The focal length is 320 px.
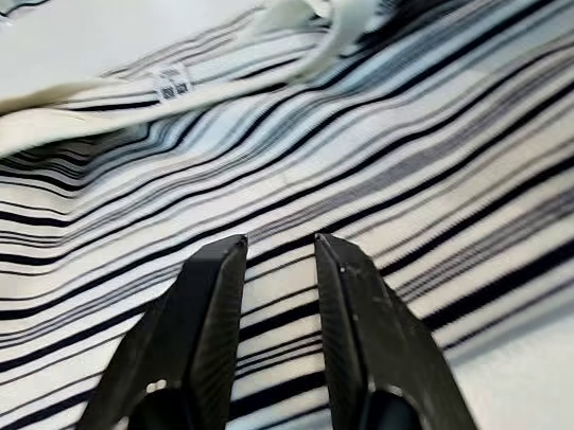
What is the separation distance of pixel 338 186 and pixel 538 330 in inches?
2.71

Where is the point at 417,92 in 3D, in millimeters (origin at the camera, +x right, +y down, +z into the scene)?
(53, -49, 132)

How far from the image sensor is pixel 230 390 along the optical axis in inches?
2.78

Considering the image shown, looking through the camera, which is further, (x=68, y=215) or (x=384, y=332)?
(x=68, y=215)

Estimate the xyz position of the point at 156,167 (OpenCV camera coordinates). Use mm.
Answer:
(-60, -21, 149)

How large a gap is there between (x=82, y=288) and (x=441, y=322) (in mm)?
120

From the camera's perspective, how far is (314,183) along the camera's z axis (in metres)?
0.118

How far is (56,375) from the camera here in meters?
0.102

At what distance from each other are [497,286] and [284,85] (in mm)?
123

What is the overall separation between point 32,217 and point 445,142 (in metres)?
0.180

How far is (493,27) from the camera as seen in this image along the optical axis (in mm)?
129

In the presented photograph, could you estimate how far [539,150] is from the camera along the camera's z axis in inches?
3.92

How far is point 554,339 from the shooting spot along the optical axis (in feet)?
0.252

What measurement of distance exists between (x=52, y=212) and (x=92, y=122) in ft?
0.175

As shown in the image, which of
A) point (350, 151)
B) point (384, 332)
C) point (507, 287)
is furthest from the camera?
point (350, 151)

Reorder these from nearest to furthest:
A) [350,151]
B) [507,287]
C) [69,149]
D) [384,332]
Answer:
[384,332]
[507,287]
[350,151]
[69,149]

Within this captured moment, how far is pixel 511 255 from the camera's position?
3.46 inches

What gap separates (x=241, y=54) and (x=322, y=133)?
0.268ft

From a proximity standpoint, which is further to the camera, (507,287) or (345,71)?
(345,71)

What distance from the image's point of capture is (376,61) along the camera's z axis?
0.145m

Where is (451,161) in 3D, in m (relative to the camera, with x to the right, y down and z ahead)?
(0.057, -0.019, 0.112)

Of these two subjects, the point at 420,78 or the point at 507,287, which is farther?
the point at 420,78

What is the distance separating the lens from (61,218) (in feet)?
0.486
